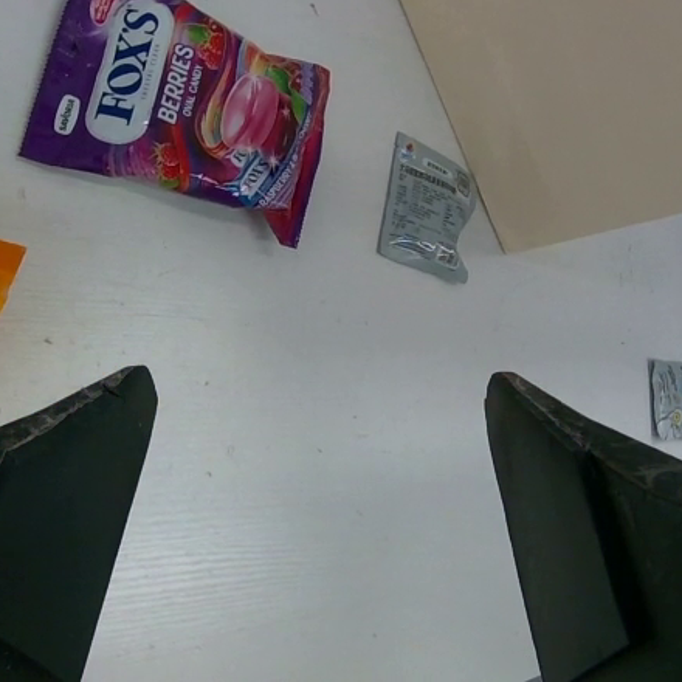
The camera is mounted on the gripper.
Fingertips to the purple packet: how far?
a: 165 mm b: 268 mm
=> b
